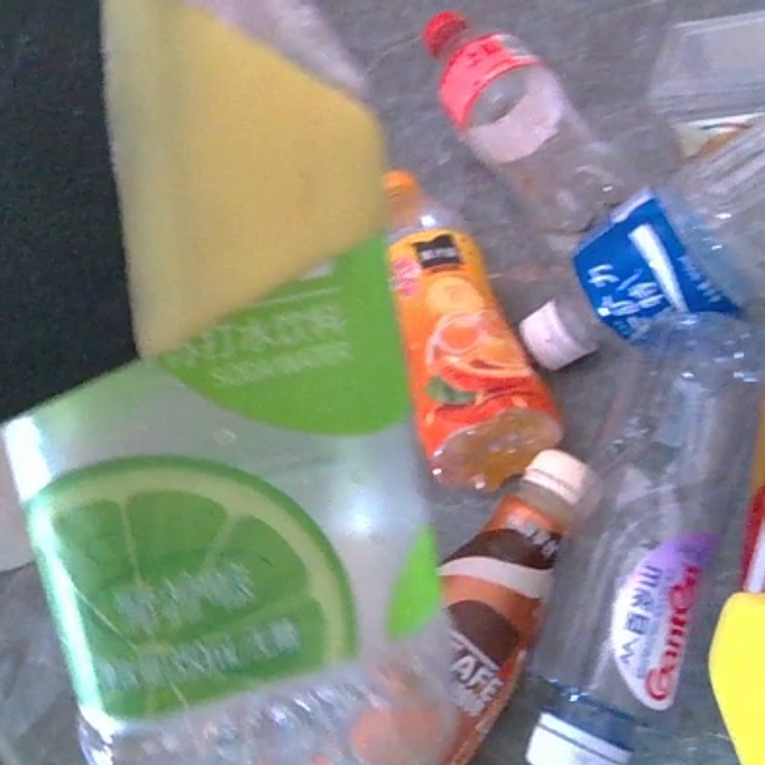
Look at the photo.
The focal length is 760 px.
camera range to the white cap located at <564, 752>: 259 mm.
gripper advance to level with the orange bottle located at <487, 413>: 213 mm.
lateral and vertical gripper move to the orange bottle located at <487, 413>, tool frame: Right: 66 mm, down: 98 mm.
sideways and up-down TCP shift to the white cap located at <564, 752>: Right: 79 mm, down: 167 mm.
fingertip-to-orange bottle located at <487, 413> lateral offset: Right: 66 mm.
